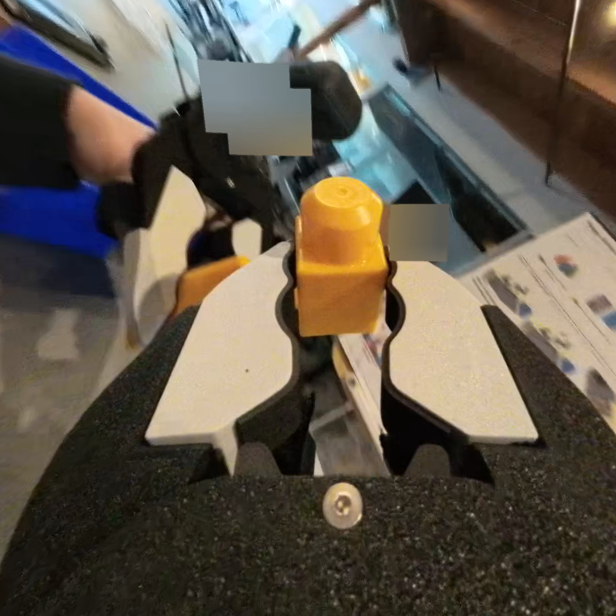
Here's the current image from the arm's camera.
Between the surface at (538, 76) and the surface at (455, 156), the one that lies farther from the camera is the surface at (455, 156).
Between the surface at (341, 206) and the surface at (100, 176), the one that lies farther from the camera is the surface at (100, 176).
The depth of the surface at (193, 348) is 8.4 cm.
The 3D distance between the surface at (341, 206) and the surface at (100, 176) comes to 20.1 cm.
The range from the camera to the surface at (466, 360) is 7.4 cm.
